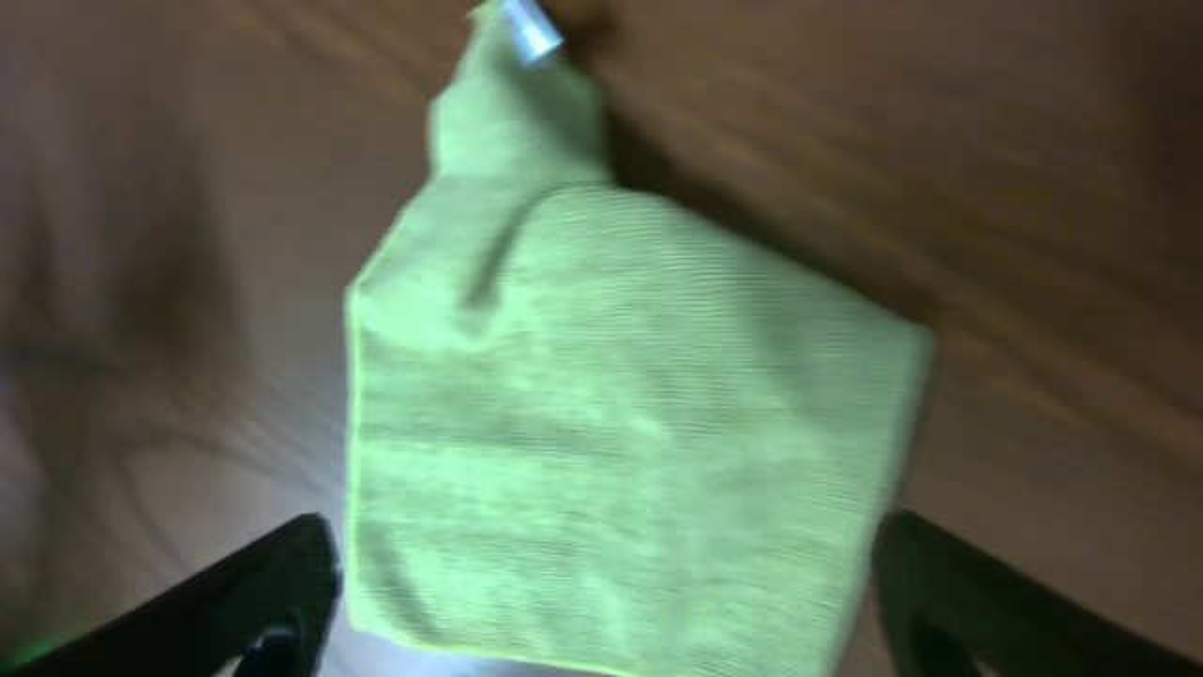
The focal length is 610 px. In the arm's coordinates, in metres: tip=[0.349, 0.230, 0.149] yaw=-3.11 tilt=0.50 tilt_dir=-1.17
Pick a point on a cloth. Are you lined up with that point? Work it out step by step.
Cloth: at (636, 393)
Where the gripper would land: (663, 445)
Offset right in the picture ~ -0.010 m
Offset up in the picture ~ 0.018 m
Picture right, in the arm's axes = (cos(yaw), sin(yaw)) = (cos(-3.11), sin(-3.11)) = (-1.000, -0.032)
Picture up, in the arm's axes = (-sin(yaw), cos(yaw)) = (0.032, -1.000)
Move = offset right * picture right + offset up * picture up = -0.010 * (-1.000, -0.032) + 0.018 * (0.032, -1.000) = (0.011, -0.018) m
Target = tip + move = (0.349, 0.230) + (0.011, -0.018) = (0.360, 0.212) m
Distance to move = sqrt(0.011**2 + (-0.018)**2) = 0.021 m
Lined up (within 0.02 m)? 0.021 >= 0.02, so no
